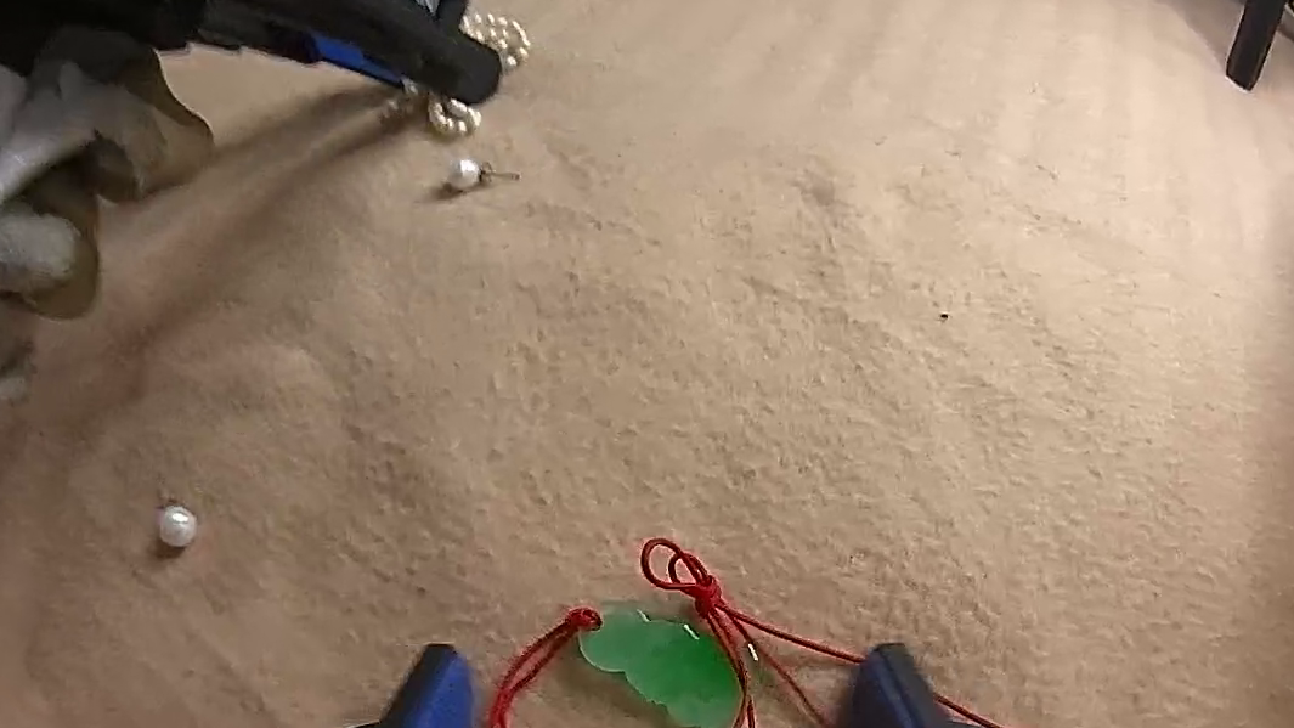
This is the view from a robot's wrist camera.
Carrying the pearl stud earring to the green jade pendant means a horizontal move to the right in the frame.
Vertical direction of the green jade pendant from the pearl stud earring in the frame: down
